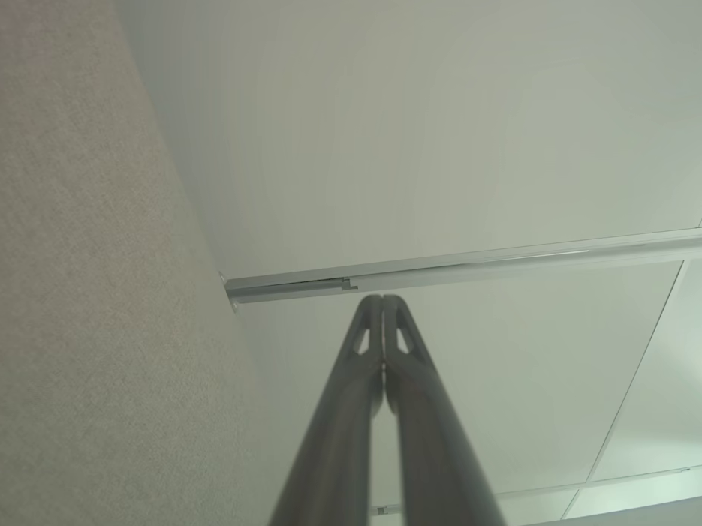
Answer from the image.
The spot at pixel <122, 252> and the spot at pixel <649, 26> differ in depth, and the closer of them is the spot at pixel <122, 252>.
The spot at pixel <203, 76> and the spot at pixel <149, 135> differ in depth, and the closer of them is the spot at pixel <149, 135>.
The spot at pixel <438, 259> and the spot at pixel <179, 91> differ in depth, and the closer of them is the spot at pixel <179, 91>.
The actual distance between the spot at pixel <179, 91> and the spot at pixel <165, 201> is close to 32.9 cm.
